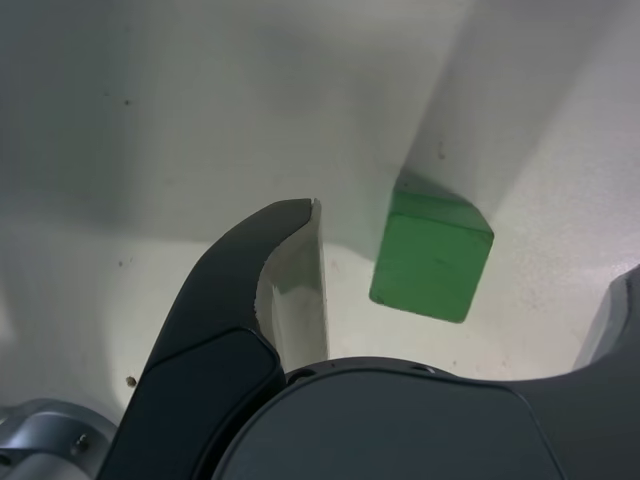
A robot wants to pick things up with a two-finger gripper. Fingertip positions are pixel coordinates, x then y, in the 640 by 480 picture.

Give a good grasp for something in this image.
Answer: [[357, 228], [494, 261]]

